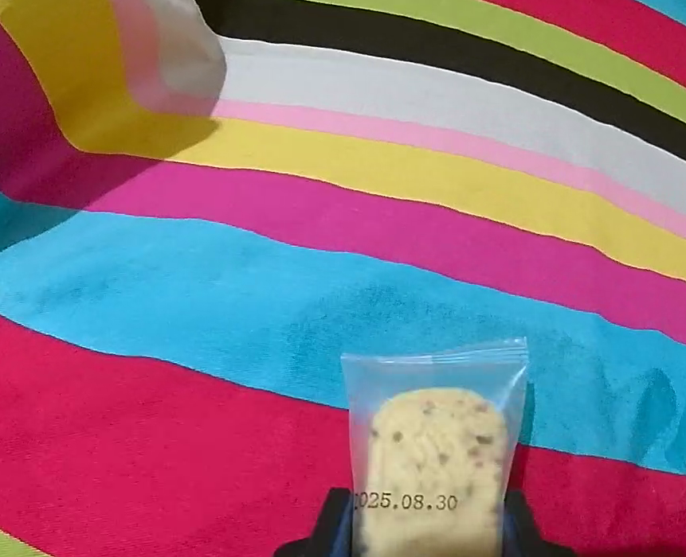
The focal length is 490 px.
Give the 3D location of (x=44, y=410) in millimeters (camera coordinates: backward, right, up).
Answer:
(-130, -97, -36)

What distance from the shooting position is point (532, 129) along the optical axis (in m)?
0.266

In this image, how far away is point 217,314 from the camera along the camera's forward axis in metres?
0.160

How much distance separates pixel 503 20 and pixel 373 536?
34.0 cm

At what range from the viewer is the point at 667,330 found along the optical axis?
175 millimetres

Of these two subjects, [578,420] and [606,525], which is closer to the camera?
[606,525]

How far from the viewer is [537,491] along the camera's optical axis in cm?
12.4

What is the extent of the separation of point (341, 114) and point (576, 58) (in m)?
0.182

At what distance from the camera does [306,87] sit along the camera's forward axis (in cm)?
27.8

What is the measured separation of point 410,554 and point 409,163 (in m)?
0.183

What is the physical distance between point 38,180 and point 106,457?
154 mm

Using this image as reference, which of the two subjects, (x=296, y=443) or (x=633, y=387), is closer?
(x=296, y=443)

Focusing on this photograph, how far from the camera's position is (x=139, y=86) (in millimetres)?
246

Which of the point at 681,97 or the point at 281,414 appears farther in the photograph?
the point at 681,97

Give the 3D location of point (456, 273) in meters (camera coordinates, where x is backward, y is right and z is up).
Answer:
(-0.183, 0.043, 0.002)

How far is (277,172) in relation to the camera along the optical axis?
0.720ft

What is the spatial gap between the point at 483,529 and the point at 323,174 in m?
0.168

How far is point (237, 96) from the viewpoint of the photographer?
0.274m

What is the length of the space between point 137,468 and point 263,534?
41 millimetres

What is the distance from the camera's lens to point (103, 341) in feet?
0.489

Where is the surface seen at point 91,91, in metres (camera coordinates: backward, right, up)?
(-0.213, -0.129, 0.099)

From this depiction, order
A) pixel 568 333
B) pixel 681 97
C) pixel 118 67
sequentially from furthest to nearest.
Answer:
pixel 681 97 → pixel 118 67 → pixel 568 333

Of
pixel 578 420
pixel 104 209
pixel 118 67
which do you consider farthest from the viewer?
pixel 118 67
